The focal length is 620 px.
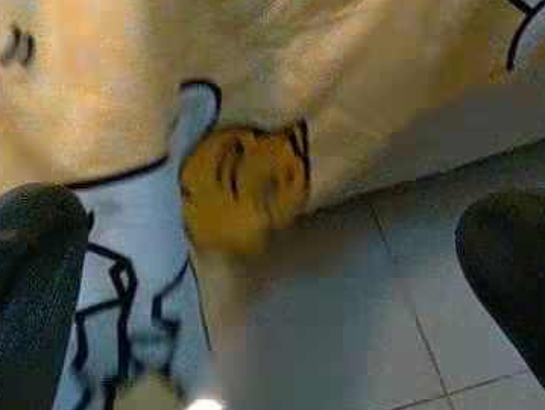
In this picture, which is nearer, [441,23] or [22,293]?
[22,293]

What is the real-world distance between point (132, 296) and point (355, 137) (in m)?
0.237

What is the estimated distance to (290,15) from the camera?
1.330ft

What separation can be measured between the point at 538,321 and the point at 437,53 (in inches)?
16.05

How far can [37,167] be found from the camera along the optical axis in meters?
0.305

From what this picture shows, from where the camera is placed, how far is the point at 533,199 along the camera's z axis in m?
0.091

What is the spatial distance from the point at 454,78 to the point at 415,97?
0.037m

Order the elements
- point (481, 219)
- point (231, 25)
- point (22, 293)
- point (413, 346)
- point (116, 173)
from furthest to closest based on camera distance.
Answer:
point (413, 346) → point (231, 25) → point (116, 173) → point (481, 219) → point (22, 293)

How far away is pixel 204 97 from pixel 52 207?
0.332 metres

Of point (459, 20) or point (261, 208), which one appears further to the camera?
point (261, 208)

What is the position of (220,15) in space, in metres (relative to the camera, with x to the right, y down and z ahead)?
(-0.033, -0.120, 0.384)

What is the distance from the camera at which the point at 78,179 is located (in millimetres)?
294

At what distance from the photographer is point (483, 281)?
0.335 ft

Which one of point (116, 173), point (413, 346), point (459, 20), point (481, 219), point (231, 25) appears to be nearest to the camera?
point (481, 219)

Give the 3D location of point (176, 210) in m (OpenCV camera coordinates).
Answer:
(-0.050, 0.002, 0.322)

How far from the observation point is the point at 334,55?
415mm

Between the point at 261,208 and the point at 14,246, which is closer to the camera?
the point at 14,246

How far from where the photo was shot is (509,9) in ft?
1.521

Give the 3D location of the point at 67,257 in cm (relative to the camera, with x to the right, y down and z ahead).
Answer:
(-2.9, 0.7, 8.8)

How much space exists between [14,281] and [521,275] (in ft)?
0.225

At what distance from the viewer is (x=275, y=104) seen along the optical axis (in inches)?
16.87

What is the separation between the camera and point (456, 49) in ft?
1.548

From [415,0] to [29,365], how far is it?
1.317ft
